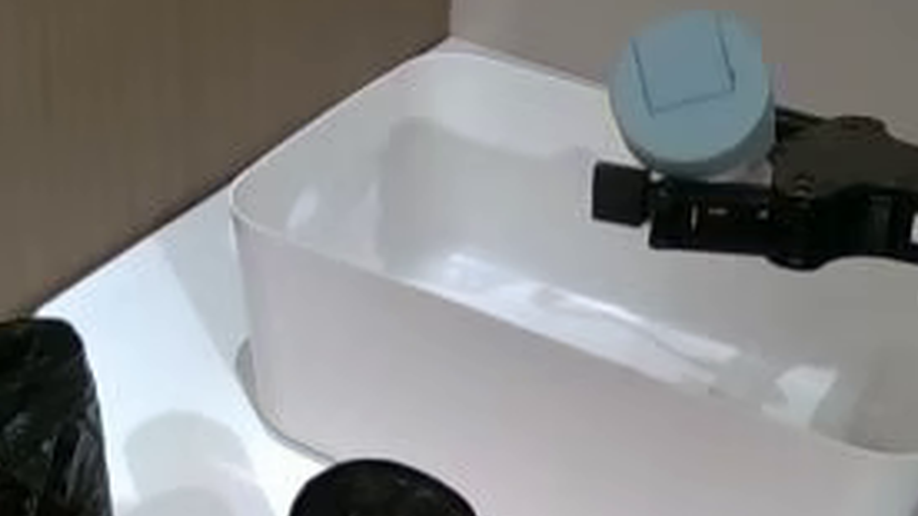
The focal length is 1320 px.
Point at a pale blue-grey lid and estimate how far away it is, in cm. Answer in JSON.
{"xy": [690, 84], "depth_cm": 41.0}
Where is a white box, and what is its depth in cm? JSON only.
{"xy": [706, 427], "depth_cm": 44.0}
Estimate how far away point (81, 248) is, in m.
0.642
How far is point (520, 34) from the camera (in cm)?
88.1
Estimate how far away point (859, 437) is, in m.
0.600
